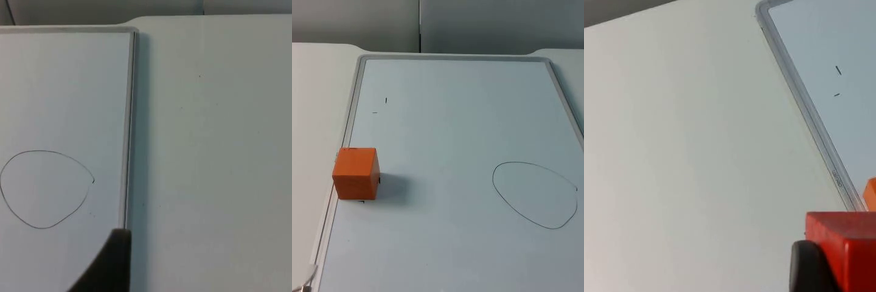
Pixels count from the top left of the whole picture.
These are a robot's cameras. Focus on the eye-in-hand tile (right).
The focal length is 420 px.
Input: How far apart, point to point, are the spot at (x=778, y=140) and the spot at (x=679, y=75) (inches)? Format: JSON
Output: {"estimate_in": 7.0}
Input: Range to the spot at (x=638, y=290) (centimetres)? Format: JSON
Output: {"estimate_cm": 46.6}
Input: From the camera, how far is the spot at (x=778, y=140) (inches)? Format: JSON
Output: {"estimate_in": 21.0}
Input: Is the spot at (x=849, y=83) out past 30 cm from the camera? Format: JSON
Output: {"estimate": true}
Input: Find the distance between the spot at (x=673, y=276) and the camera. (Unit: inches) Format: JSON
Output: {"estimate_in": 18.4}
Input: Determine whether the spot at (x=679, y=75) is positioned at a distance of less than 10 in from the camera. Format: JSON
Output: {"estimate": false}
